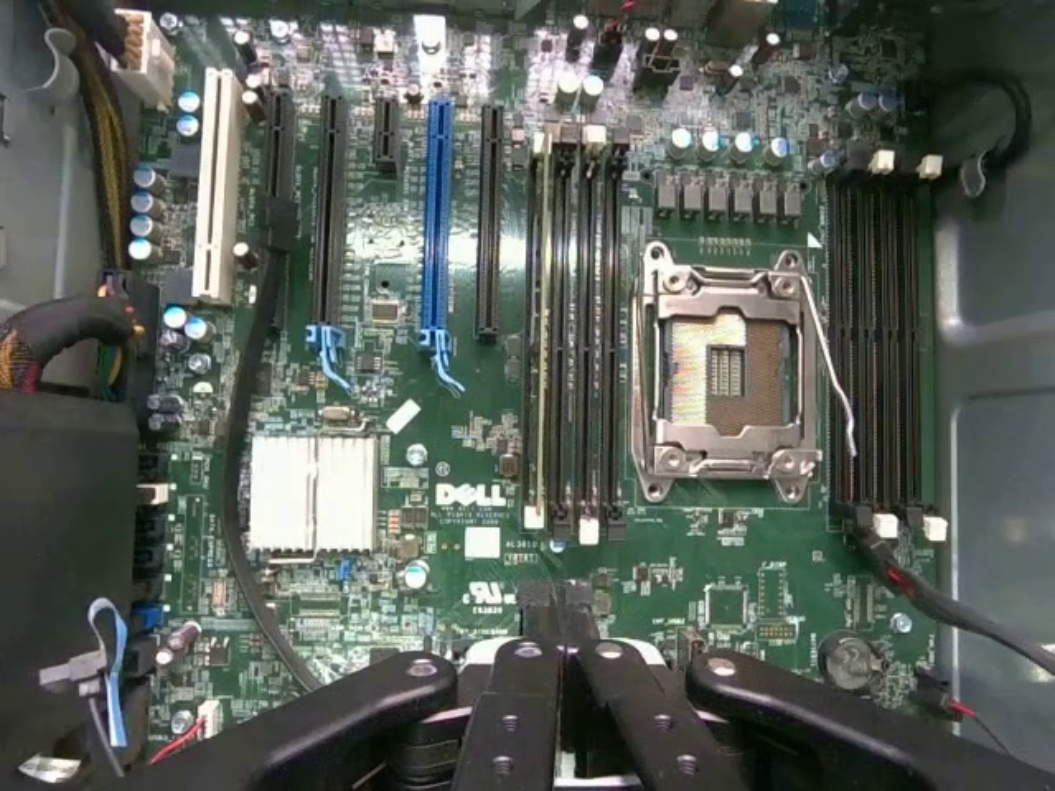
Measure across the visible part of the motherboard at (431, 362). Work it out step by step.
Physical size ≈ 30.8 cm
Edges: (157, 374), (930, 342)
Size in the image = √((930 - 157)² + (374 - 342)²) = 774 px
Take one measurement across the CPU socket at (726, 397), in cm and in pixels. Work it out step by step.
Physical size ≈ 8.3 cm
Edges: (726, 269), (726, 478)
Size in the image = 478 - 269 = 209 px
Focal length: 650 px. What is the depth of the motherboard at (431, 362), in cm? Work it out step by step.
Distance = focal length × physical size / size in the image = 650 × 30.8 / 774 = 25.9 cm
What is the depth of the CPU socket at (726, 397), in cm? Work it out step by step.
Distance = focal length × physical size / size in the image = 650 × 8.3 / 209 = 25.8 cm
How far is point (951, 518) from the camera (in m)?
0.259
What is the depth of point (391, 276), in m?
0.252
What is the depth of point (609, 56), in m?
0.259
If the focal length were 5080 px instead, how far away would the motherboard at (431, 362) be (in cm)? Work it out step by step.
Distance = focal length × physical size / size in the image = 5080 × 30.8 / 774 = 202.1 cm
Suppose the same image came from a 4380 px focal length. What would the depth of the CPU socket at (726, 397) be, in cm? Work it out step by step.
Distance = focal length × physical size / size in the image = 4380 × 8.3 / 209 = 173.9 cm
